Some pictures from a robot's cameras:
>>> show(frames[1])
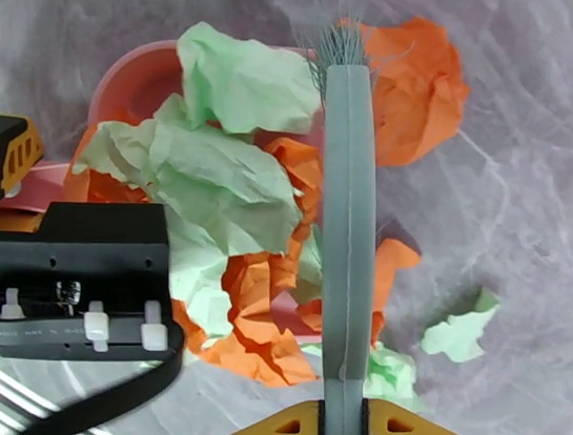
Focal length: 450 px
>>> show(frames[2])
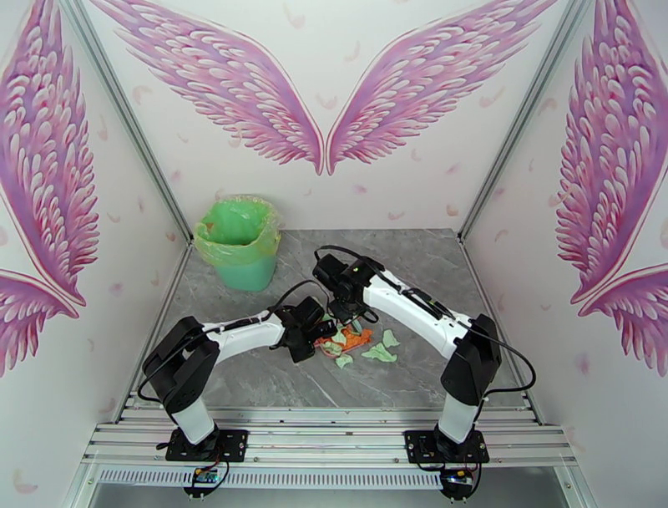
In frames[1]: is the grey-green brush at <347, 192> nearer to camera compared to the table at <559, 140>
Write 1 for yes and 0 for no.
1
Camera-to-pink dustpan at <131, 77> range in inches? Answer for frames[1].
approx. 8.1 in
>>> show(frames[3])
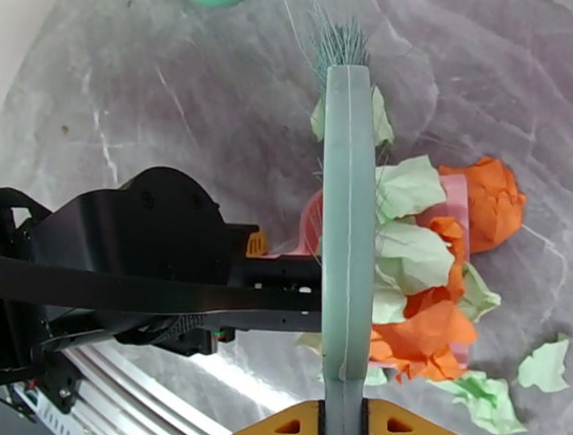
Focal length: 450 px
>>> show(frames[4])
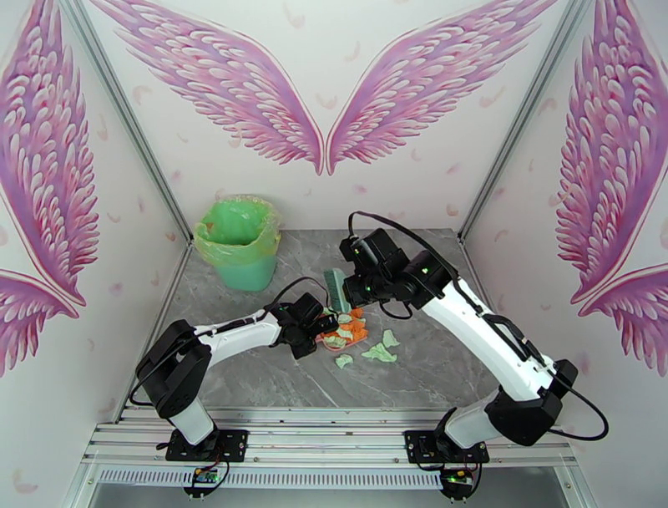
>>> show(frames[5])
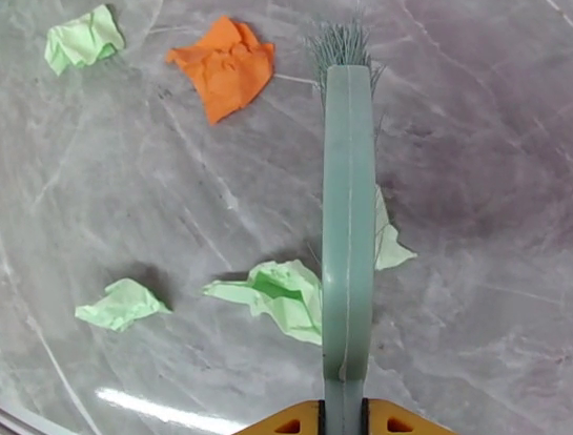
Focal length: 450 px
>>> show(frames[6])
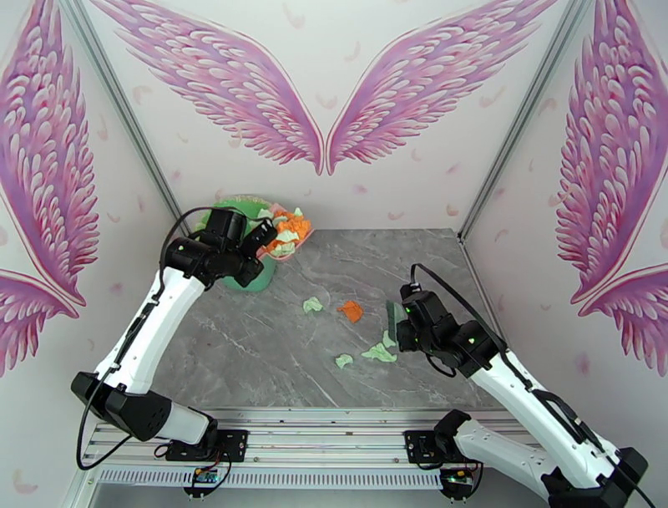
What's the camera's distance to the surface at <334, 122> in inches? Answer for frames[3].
approx. 3.2 in
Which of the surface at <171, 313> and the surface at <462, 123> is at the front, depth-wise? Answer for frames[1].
the surface at <171, 313>
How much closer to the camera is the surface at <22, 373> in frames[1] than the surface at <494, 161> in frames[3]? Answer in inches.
3.6 in
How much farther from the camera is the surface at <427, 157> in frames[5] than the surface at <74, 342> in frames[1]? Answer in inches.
6.6 in
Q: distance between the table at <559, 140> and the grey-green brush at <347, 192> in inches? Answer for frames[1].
approx. 9.3 in
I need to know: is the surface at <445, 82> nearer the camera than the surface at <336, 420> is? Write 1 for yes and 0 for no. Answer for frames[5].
0
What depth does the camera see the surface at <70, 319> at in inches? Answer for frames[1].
approx. 4.2 in
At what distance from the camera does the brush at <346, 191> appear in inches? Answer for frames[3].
approx. 3.1 in
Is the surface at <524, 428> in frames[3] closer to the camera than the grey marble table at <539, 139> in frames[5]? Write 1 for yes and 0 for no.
0
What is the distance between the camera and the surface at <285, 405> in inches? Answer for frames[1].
approx. 10.8 in
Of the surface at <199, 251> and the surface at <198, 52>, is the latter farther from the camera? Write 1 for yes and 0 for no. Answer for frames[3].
1
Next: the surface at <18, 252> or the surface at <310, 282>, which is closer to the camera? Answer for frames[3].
the surface at <18, 252>
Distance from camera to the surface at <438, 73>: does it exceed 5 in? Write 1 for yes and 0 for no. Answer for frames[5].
1
